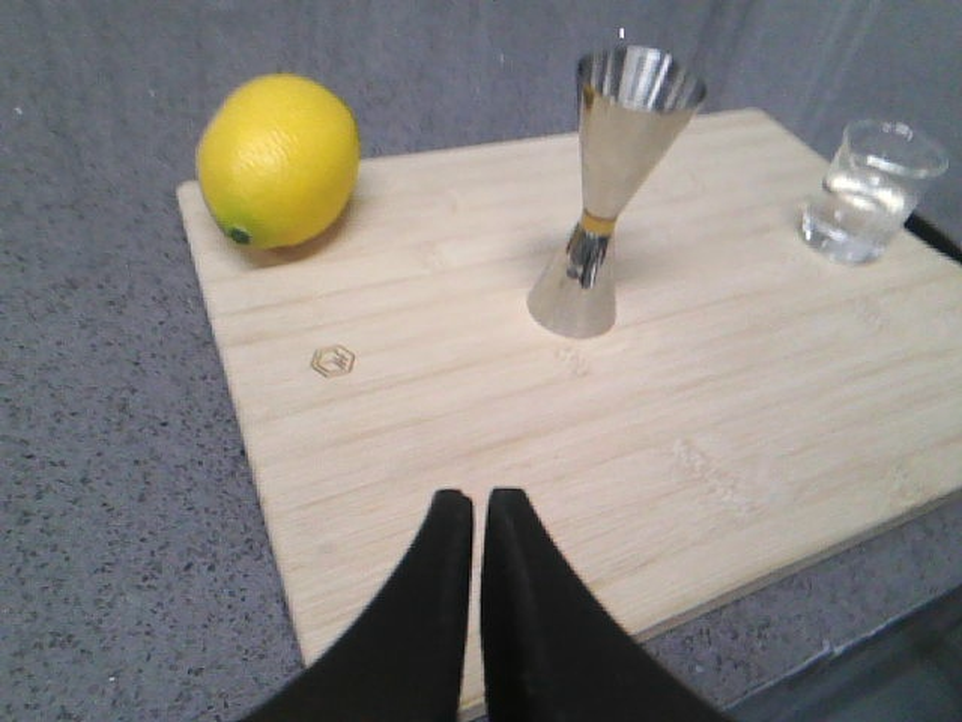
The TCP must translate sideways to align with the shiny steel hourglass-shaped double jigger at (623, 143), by 5.2cm to the right.
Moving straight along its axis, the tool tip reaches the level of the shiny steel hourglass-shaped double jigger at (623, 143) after 16.6cm.
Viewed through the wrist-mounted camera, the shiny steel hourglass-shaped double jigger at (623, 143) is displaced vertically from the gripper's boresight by 4.2cm up.
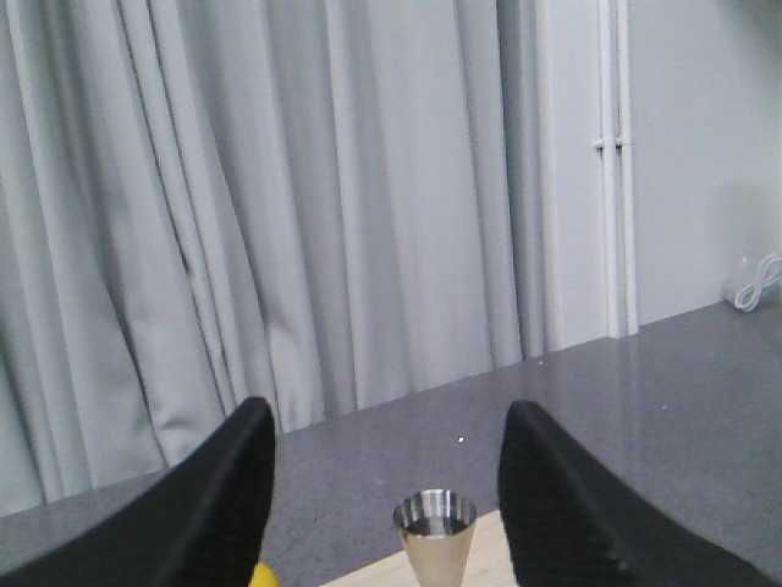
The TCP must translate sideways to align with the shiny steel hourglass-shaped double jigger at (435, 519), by 2.8cm to the right.
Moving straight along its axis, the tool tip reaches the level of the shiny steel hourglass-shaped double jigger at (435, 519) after 17.4cm.
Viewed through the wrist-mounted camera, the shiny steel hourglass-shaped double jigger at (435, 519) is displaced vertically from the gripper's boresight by 18.1cm down.
